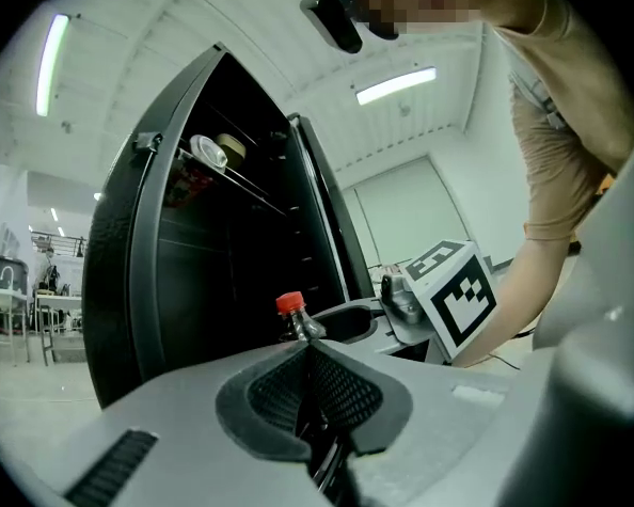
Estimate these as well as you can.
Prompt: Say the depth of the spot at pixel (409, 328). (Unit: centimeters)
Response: Roughly 11.5 cm.

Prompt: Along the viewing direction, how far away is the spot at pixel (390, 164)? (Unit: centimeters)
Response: Roughly 307.4 cm.

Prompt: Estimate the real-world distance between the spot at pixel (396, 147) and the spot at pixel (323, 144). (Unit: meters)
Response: Roughly 1.648 m.

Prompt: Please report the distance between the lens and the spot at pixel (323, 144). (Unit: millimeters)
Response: Roughly 2654 mm.

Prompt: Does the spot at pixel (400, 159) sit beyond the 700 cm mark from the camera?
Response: No.

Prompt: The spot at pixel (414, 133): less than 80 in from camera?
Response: No.

